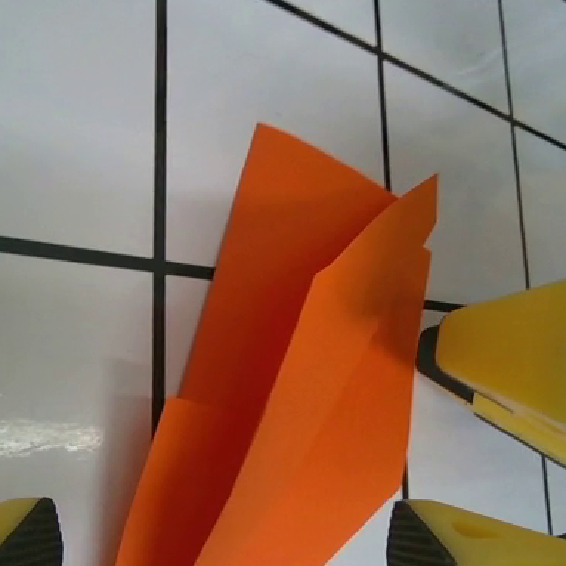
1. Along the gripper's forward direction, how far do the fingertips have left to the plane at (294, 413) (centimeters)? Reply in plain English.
The approach depth from the fingertips to the plane at (294, 413) is about 6.4 cm.
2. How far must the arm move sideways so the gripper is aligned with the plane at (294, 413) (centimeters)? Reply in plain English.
The side-to-side move that centers the gripper on the plane at (294, 413) is 2.0 cm to the right.
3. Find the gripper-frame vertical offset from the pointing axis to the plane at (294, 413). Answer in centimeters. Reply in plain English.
The TCP, moving up or down in the tool frame to center on the plane at (294, 413), needs to go 2.4 cm down.
